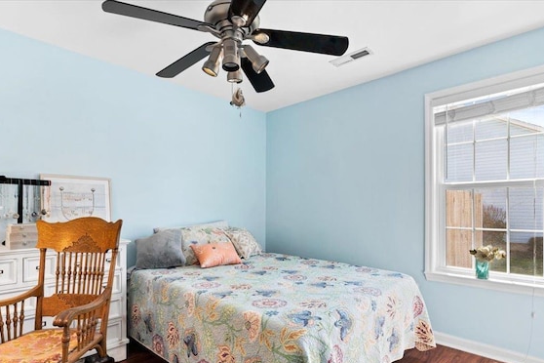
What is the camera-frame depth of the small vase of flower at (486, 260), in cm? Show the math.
Opposite edges: (469, 253), (506, 253)
Physical span across the line of sight ≈ 30.6 cm
Span in pixels = 506 − 469 = 37 px
Focal length ≈ 310 px
Distance = focal length × physical span / span in pixels = 310 × 30.6 / 37 = 256.4 cm
